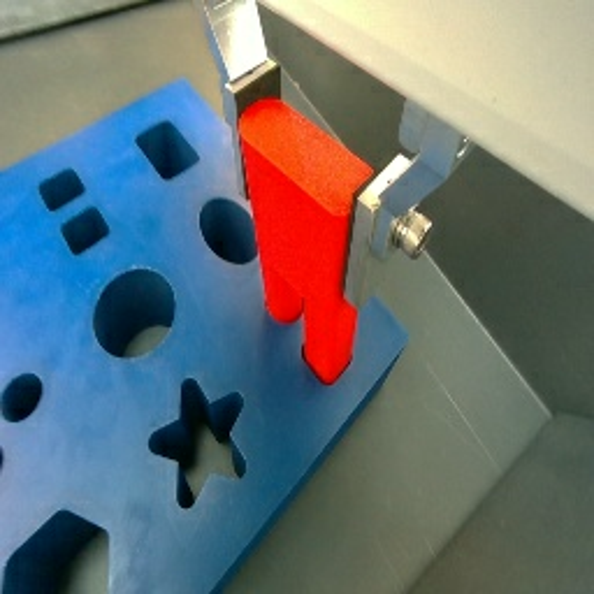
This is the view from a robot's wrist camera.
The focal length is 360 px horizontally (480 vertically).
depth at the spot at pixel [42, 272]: 20.2 cm
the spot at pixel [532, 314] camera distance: 24.5 cm
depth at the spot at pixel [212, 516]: 16.1 cm
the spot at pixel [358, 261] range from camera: 11.8 cm
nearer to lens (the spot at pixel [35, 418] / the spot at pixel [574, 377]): the spot at pixel [35, 418]
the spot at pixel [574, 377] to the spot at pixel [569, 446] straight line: 3.4 cm
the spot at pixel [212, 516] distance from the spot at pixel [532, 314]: 22.7 cm
